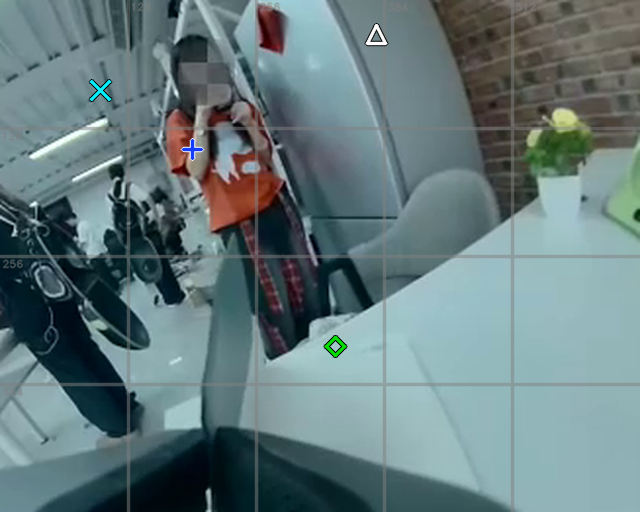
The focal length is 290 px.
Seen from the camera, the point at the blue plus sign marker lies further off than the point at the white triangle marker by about 13.1 cm.
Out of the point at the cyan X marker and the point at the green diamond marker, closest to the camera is the point at the green diamond marker.
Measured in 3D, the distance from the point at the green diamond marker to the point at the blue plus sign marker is 91.8 cm.
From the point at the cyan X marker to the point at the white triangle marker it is 405.6 cm.
